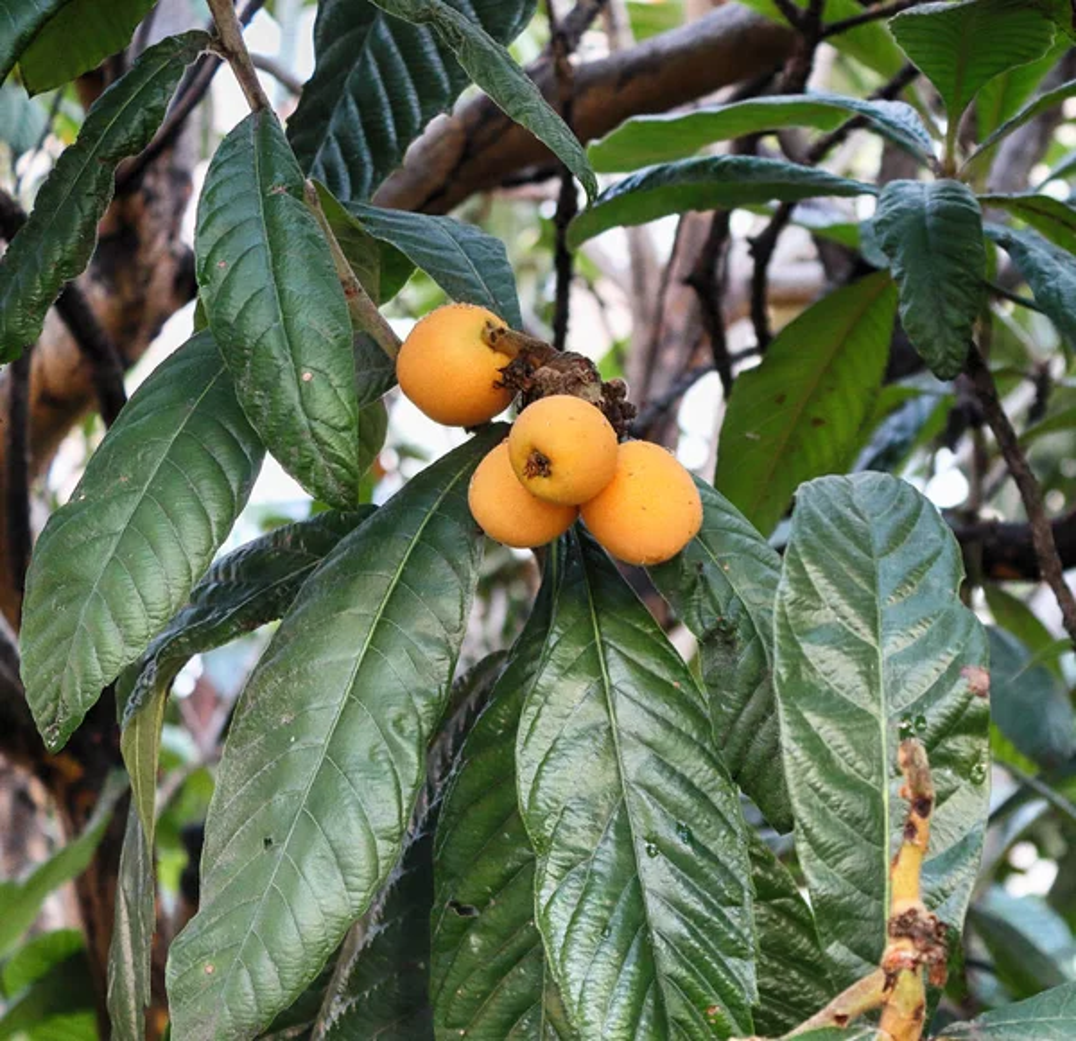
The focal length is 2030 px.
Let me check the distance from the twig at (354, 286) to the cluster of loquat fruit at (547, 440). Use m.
roughly 0.119 meters
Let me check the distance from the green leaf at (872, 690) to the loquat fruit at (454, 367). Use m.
roughly 0.152 meters
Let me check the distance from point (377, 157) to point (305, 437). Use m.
roughly 0.237 meters
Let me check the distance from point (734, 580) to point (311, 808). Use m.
roughly 0.148 meters
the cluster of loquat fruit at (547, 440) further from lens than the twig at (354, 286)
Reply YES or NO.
NO
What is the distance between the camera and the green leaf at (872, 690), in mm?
roughly 575 millimeters
